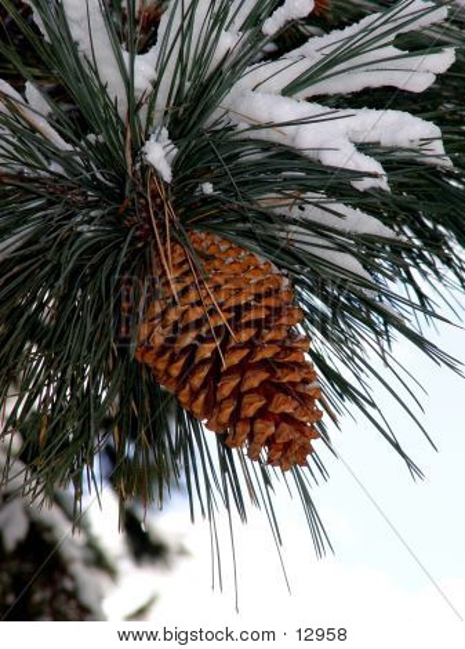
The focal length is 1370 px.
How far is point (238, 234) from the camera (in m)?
0.641
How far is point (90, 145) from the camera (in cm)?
60.4
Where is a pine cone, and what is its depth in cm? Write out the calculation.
Location: (232, 350)
Edges: (177, 245), (295, 463)
Apparent size = sqrt((295 - 177)^2 + (463 - 245)^2) = 248 px
Actual size ≈ 11.0 cm
Distance from the camera = focal length * actual size / apparent size = 1370 * 11.0 / 248 = 60.8 cm
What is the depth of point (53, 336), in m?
0.634
